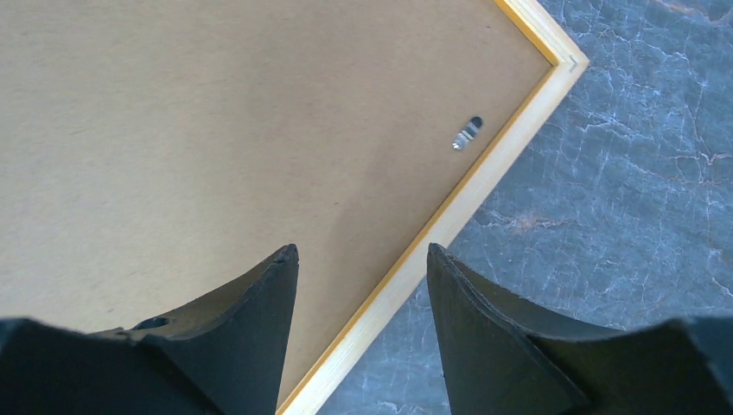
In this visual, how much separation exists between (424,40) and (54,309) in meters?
0.235

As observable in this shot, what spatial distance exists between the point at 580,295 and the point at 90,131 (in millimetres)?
301

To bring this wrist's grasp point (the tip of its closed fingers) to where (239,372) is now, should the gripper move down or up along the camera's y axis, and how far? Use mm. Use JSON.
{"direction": "down", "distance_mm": 19}

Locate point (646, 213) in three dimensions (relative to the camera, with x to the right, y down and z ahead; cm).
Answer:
(19.5, 0.3, 25.6)

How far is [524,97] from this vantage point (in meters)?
0.229

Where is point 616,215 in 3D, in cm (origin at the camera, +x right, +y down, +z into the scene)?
(17.1, 0.4, 25.1)

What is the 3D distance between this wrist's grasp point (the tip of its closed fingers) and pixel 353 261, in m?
0.067

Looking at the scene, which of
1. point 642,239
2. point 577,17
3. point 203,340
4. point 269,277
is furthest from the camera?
point 642,239

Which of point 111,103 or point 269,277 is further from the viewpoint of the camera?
point 111,103

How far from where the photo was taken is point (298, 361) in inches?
8.39

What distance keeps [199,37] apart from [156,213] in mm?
90

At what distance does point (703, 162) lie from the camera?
0.860 feet

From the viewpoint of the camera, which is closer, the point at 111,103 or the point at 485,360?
the point at 485,360

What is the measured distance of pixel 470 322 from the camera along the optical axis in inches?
3.45

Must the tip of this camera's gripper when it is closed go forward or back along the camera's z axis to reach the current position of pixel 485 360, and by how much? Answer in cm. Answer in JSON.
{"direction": "back", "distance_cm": 7.2}

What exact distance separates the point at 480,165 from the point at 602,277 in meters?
0.121

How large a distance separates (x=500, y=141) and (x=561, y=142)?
4.6 cm

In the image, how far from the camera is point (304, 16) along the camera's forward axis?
193 millimetres

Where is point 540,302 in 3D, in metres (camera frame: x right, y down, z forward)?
(0.115, 0.061, 0.244)

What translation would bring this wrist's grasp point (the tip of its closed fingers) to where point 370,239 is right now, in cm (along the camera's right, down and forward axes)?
(0.4, 0.0, 6.6)

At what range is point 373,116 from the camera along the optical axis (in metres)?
0.207

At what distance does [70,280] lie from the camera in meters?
0.179

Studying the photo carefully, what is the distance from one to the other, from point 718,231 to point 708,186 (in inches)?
1.37

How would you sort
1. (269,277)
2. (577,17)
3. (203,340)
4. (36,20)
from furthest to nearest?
(577,17), (36,20), (269,277), (203,340)

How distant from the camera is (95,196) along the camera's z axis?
0.586 ft

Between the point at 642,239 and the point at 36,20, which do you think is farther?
the point at 642,239

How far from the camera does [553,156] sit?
9.37 inches
